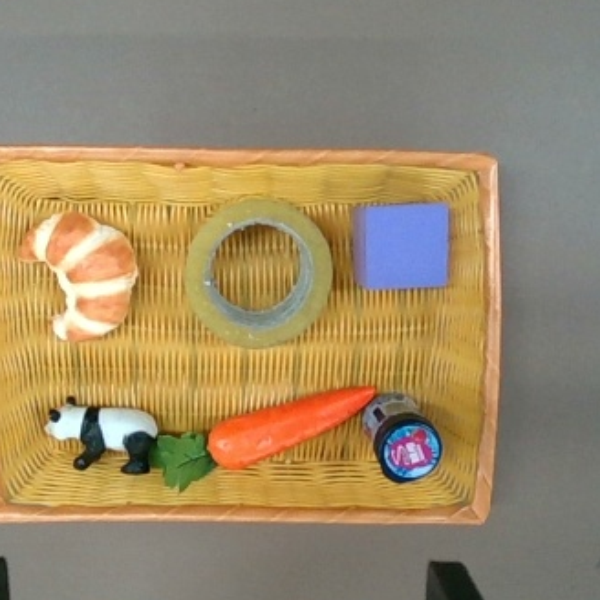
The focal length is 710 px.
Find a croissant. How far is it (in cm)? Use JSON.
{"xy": [92, 258], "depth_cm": 52.5}
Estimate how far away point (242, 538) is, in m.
0.620
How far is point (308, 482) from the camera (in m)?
0.585
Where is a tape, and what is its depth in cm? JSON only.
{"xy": [253, 328], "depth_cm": 53.8}
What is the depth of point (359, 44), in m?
0.557
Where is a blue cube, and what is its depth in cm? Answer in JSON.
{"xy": [399, 240], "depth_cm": 51.5}
